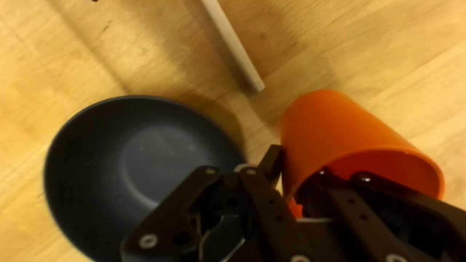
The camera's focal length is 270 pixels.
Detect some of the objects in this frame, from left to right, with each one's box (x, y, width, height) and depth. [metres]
1. black bowl: [44, 96, 201, 166]; 0.265 m
2. wooden stick: [201, 0, 64, 92]; 0.229 m

